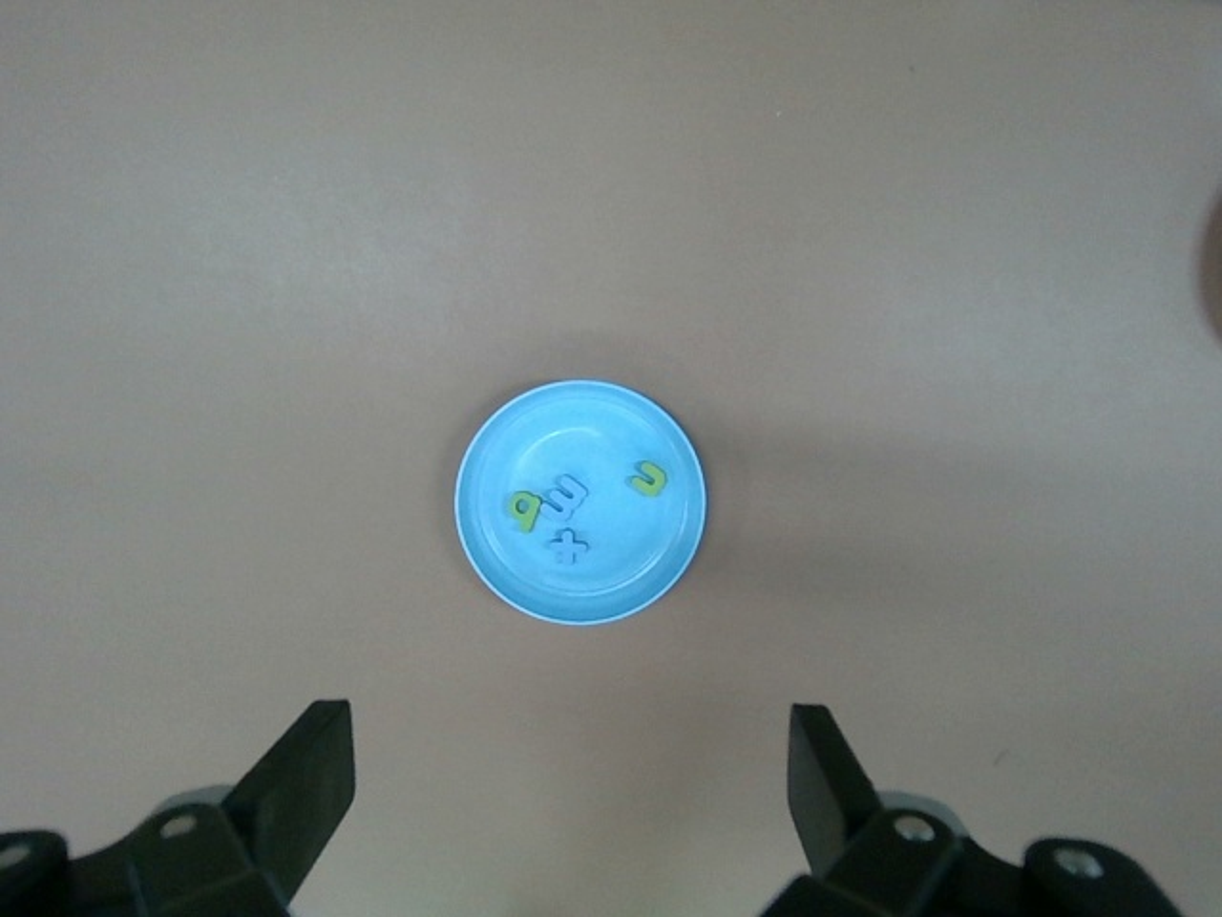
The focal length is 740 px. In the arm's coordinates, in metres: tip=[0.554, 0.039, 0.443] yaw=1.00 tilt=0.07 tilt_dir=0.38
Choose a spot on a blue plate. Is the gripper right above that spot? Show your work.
Blue plate: at (579, 497)
Where the gripper would land: (572, 472)
Offset right in the picture ≈ 0.005 m
Offset up in the picture ≈ -0.021 m
Picture right, in the arm's axes = (cos(yaw), sin(yaw)) = (cos(1.00), sin(1.00)) = (0.540, 0.841)
Picture up, in the arm's axes = (-sin(yaw), cos(yaw)) = (-0.841, 0.540)
Move = offset right · picture right + offset up · picture up = 0.005 · (0.540, 0.841) + (-0.021) · (-0.841, 0.540) = (0.020, -0.007) m
Target = tip + move = (0.554, 0.039) + (0.020, -0.007) = (0.574, 0.032) m
Distance to move = √(0.020² + (-0.007)²) = 0.021 m
Lined up (within 0.02 m)? 0.021 ≥ 0.02, so no
